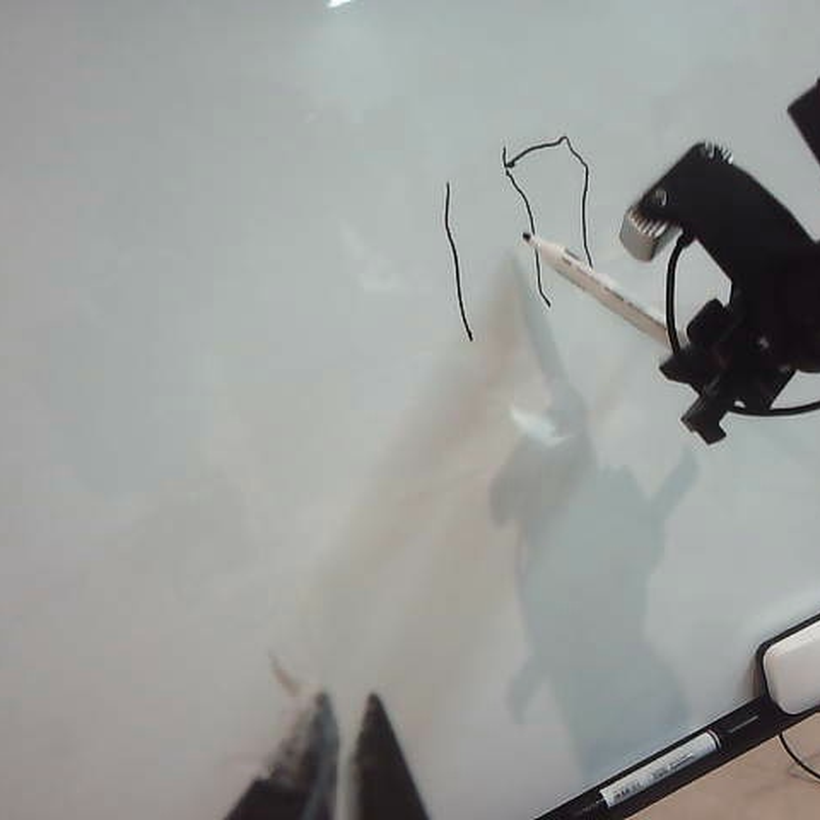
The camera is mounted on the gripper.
gripper lateral delta to the marker pen at (597, 291) - Right by 11.7 cm.
sensor-to-marker pen at (597, 291) distance - 48.9 cm.
